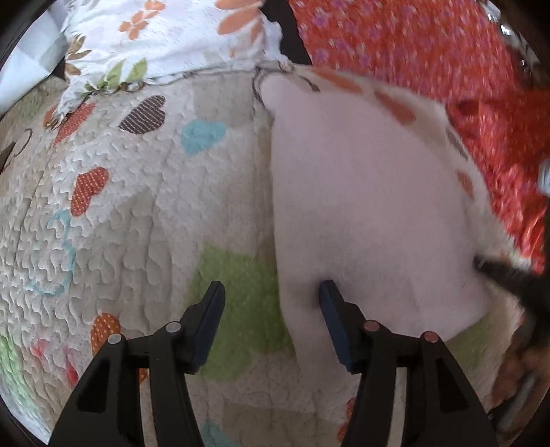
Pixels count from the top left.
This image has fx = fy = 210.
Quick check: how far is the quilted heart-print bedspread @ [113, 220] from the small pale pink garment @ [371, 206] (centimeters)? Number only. 21.4
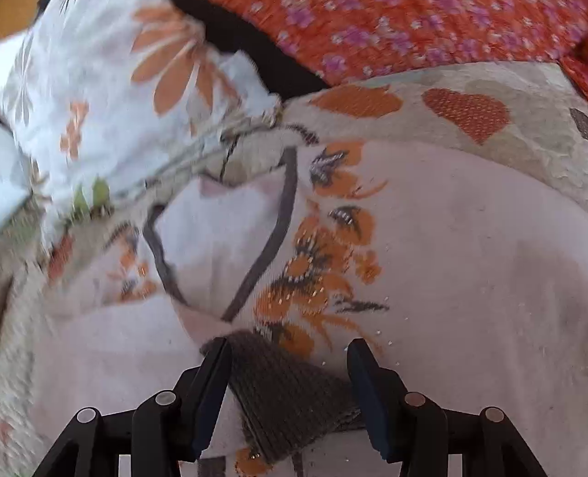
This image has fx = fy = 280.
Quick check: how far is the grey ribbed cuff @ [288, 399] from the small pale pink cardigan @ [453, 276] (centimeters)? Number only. 10.5
